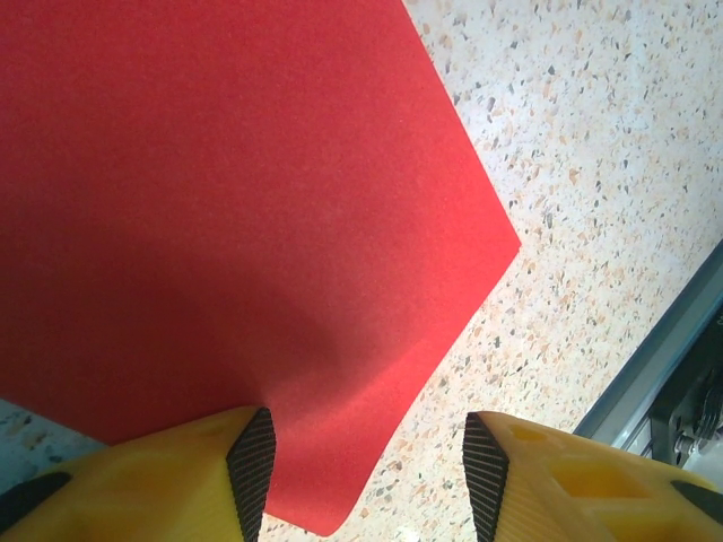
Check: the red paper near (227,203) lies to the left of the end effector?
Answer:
yes
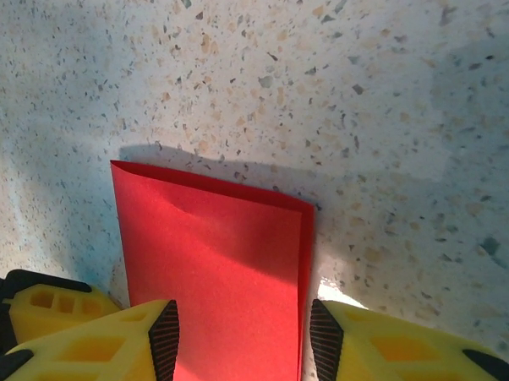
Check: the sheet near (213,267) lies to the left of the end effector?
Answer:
yes
